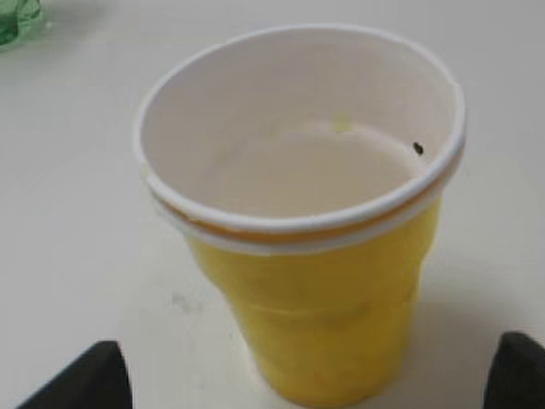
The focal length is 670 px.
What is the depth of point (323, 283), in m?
0.136
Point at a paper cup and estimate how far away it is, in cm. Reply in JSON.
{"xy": [318, 286], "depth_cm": 13.6}
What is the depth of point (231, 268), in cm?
13.7
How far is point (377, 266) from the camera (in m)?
0.137
